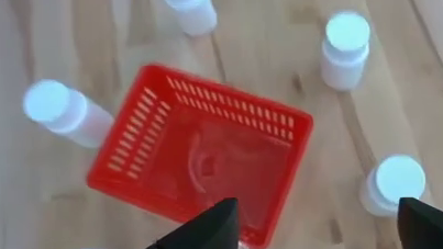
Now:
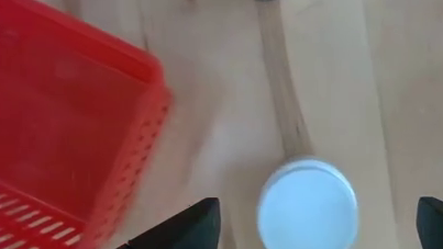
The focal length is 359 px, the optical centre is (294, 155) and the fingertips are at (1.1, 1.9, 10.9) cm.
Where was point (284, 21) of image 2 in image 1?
[354, 101]
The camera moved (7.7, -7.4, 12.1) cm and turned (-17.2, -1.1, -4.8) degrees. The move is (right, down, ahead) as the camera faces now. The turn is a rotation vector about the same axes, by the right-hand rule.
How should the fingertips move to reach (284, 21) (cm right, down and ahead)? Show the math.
In image 1: (354, 101)
Lens distortion: small
With the camera's turn undone = (354, 101) rotated by (17.2, 1.1, 4.8) degrees = (377, -12)
Parallax in x = 377 - 284 = 93 px
Pixels from centre = 377 - 294 = 83 px
Depth = (focal length · move right - pixels from centre · move ahead) / parallax = (359 · 7.7 - 83 · 12.1) / 93 = (2764.3 - 1004.3) / 93 = 1760 / 93 = 18.9 cm
Right of the camera = (x - centre x) · depth / focal length = (284 - 294) · 18.9 / 359 = -0.5 cm
Down from the camera = (y - centre y) · depth / focal length = (21 - 155) · 18.9 / 359 = -7.1 cm
Offset = (right, down, depth) - fingertips = (-0.5, -7.1, 18.9) - (1.1, 1.9, 10.9) = (-1.6, -9.0, 8.0) cm
Between the fingers? no
